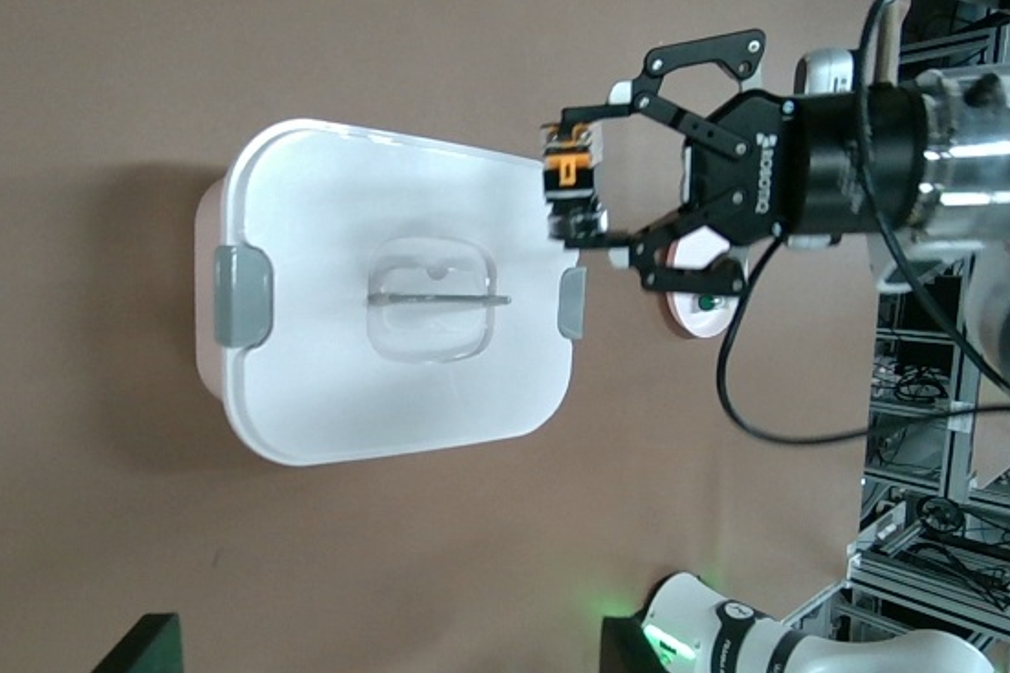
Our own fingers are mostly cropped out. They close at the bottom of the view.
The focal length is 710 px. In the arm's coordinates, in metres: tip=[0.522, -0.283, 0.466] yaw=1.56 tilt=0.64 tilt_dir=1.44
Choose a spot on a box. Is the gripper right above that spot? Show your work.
Box: at (374, 217)
Going straight down, the gripper lands at: (52, 399)
Gap right in the picture ~ 0.197 m
Gap up in the picture ~ 0.128 m
Picture right, in the arm's axes = (cos(yaw), sin(yaw)) = (cos(1.56), sin(1.56)) = (0.011, 1.000)
Picture up, in the arm's axes = (-sin(yaw), cos(yaw)) = (-1.000, 0.011)
Move = gap right * picture right + gap up * picture up = 0.197 * (0.011, 1.000) + 0.128 * (-1.000, 0.011) = (-0.126, 0.198) m
New position = tip + move = (0.522, -0.283) + (-0.126, 0.198) = (0.396, -0.085) m
Distance to move = sqrt((-0.126)**2 + 0.198**2) = 0.235 m
Lined up (within 0.02 m)? 0.235 >= 0.02, so no
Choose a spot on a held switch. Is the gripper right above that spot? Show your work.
Held switch: at (574, 178)
Going straight down, the gripper lands at: (52, 399)
Gap right in the picture ~ 0.240 m
Gap up in the picture ~ 0.140 m
Picture right, in the arm's axes = (cos(yaw), sin(yaw)) = (cos(1.56), sin(1.56)) = (0.011, 1.000)
Picture up, in the arm's axes = (-sin(yaw), cos(yaw)) = (-1.000, 0.011)
Move = gap right * picture right + gap up * picture up = 0.240 * (0.011, 1.000) + 0.140 * (-1.000, 0.011) = (-0.137, 0.242) m
New position = tip + move = (0.522, -0.283) + (-0.137, 0.242) = (0.385, -0.041) m
Distance to move = sqrt((-0.137)**2 + 0.242**2) = 0.278 m
Lined up (within 0.02 m)? 0.278 >= 0.02, so no
